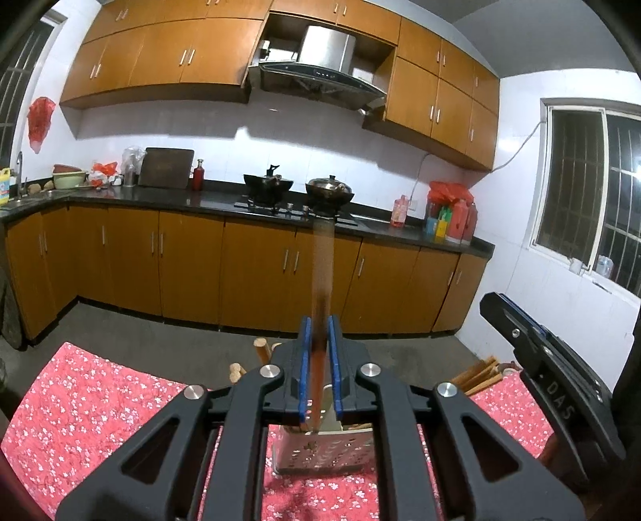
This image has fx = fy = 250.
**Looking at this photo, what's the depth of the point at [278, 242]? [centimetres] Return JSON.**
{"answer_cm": 128.1}

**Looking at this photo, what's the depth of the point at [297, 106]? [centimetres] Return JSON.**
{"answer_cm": 155.0}

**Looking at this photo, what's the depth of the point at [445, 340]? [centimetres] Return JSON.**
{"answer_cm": 181.2}

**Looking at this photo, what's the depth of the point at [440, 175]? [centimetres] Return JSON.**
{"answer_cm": 195.4}

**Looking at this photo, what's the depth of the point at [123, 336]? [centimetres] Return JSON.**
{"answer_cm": 105.3}

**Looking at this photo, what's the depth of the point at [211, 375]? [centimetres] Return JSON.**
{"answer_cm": 107.1}

